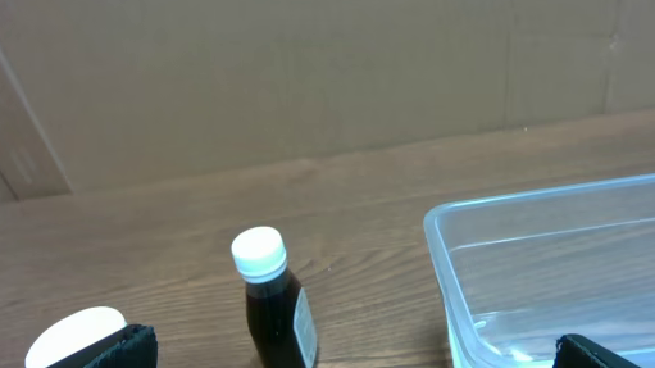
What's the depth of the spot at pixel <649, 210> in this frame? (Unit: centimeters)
25.0 cm.
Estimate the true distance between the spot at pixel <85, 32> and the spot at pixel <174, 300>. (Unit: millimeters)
385 mm.
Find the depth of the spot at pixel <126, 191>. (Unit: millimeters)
626 mm.
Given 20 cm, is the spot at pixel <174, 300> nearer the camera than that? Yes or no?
No.
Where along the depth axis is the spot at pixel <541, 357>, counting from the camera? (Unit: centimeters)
26.0 cm.
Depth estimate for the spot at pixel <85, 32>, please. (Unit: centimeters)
55.6 cm.
